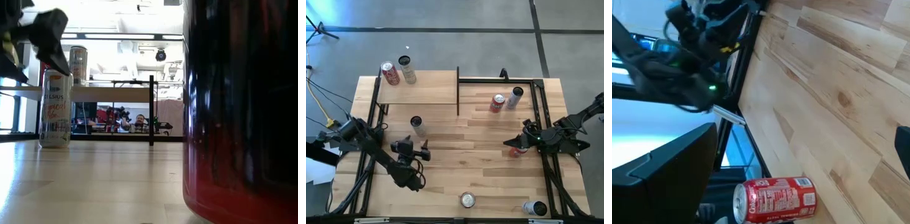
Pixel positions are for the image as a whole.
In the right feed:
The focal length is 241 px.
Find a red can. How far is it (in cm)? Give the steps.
Location: (773, 198)
Endpoints: (733, 205), (817, 195)
Span in the image = sqrt((817 - 733)^2 + (205 - 195)^2) = 85 px
Real span ≈ 13.3 cm
Distance = focal length * real span / span in the image = 241 * 13.3 / 85 = 37.7 cm
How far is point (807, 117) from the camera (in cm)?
44.3
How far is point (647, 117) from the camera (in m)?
3.11
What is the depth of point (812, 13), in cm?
47.3
